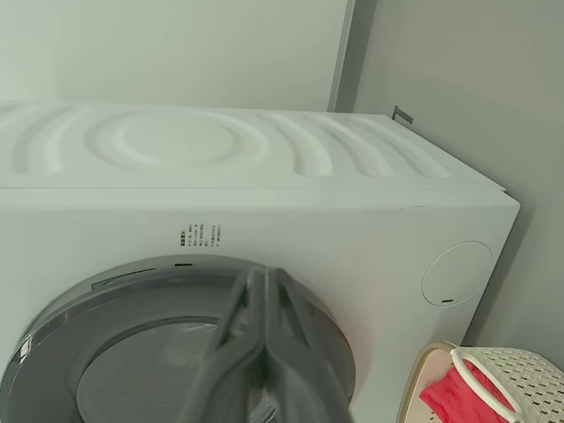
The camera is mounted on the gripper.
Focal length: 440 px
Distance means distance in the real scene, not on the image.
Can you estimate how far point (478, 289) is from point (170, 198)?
16.5 in
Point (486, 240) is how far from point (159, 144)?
17.6 in
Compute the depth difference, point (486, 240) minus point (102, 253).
3.4 in
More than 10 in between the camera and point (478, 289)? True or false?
true
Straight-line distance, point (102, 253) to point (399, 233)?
13.7 in
